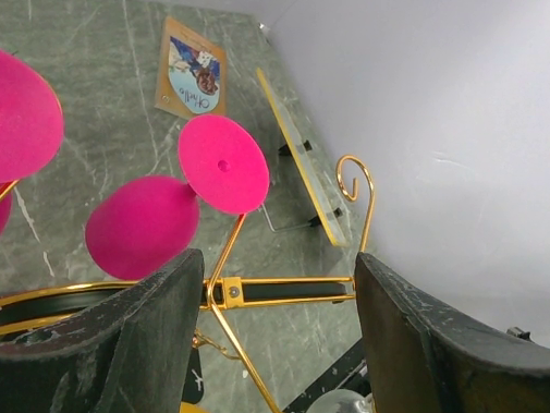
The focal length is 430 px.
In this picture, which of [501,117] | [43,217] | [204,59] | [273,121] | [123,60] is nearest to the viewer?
[43,217]

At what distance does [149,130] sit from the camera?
0.646 metres

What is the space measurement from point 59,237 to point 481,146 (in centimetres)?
68.7

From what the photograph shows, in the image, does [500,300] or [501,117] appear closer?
[501,117]

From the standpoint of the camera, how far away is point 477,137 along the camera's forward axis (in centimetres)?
75.6

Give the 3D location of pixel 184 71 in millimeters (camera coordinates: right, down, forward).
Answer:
(-156, -233, 736)

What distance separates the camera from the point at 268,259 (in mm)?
691

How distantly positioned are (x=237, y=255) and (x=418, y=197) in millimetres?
410

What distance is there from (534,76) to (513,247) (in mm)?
297

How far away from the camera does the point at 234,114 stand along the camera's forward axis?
781 millimetres

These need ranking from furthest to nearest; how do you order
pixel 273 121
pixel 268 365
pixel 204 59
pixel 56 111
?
pixel 273 121, pixel 204 59, pixel 268 365, pixel 56 111

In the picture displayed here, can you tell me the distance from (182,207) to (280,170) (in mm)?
475

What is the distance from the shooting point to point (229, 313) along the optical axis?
1.979 ft

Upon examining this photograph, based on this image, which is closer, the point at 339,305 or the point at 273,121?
the point at 339,305

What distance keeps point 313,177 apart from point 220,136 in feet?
1.264

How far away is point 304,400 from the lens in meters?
0.628

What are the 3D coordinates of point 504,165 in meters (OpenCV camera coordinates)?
(0.403, -0.073, 0.737)

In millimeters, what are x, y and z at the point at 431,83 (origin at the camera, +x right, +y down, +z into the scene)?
(292, -229, 785)

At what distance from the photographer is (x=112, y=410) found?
0.232ft

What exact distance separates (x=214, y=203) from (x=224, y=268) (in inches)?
14.32

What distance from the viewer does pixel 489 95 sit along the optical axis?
2.385 feet

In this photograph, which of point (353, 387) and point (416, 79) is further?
point (416, 79)

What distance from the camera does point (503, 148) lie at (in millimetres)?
732
